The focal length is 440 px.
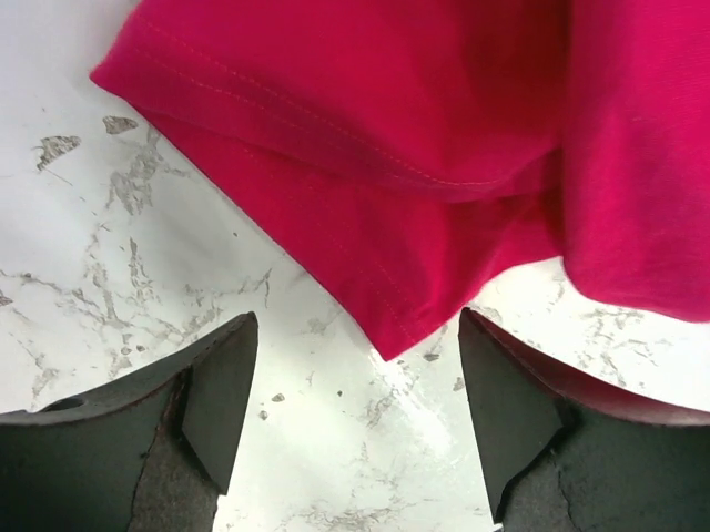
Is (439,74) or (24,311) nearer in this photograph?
(439,74)

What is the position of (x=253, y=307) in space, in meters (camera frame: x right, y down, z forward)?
(-0.041, 0.015, 0.167)

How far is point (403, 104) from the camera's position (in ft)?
0.397

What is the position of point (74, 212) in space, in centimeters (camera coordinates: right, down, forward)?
(-9.2, -1.8, 13.8)

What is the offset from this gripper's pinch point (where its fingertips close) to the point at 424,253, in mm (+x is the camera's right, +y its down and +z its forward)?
(25, -24, 10)

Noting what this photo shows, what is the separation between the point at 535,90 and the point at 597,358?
151 millimetres

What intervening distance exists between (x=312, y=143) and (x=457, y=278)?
0.249 feet

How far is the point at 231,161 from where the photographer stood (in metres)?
0.136

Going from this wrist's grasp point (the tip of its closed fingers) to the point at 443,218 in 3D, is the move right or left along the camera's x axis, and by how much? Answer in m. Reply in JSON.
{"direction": "right", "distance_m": 0.031}

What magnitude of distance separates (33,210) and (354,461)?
17.6 centimetres

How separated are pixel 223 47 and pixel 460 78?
0.065 metres

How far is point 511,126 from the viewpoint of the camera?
0.119 m

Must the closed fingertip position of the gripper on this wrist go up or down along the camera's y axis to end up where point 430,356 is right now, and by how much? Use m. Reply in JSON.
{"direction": "down", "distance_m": 0.021}

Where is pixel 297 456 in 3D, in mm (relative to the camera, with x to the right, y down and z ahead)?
(-31, 92, 212)

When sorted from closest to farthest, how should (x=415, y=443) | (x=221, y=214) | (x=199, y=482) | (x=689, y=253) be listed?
(x=199, y=482), (x=689, y=253), (x=221, y=214), (x=415, y=443)

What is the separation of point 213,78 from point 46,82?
50 mm

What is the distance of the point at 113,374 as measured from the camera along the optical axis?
0.171 m

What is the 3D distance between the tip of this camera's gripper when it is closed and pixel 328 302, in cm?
2.5

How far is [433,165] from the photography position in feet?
0.398

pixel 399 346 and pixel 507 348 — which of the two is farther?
pixel 399 346

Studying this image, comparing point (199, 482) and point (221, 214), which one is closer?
point (199, 482)

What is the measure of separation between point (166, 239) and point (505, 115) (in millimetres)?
115

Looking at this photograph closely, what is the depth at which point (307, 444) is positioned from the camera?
209 mm

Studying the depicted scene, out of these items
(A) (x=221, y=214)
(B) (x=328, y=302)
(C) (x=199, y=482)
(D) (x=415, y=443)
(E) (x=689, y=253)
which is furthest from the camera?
(D) (x=415, y=443)

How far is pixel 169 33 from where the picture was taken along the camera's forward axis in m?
0.108

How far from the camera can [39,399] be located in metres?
0.170

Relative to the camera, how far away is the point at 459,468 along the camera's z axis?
0.239 metres
